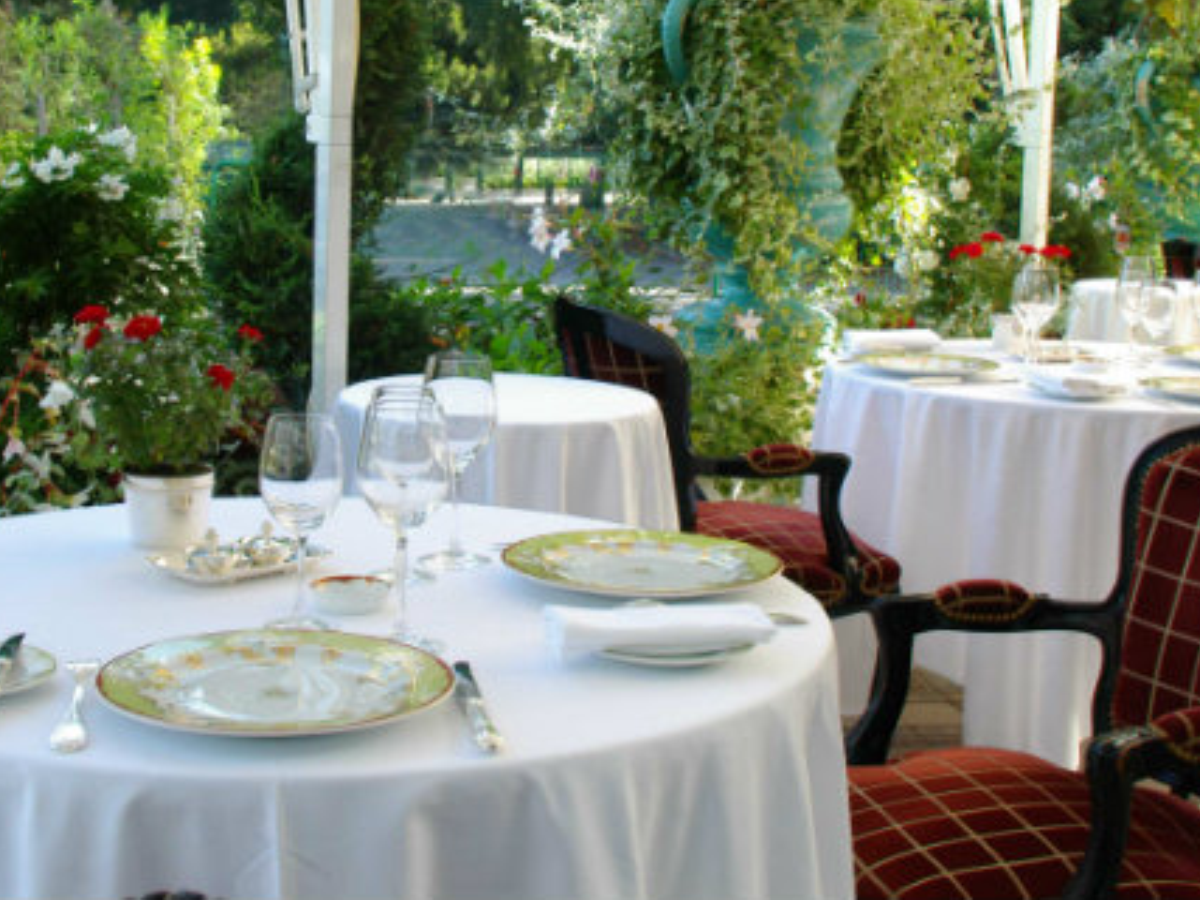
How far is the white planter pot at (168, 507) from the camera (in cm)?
197.2
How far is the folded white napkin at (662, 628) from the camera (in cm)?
151.1
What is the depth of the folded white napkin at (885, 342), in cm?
407.8
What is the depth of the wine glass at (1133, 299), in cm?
385.2
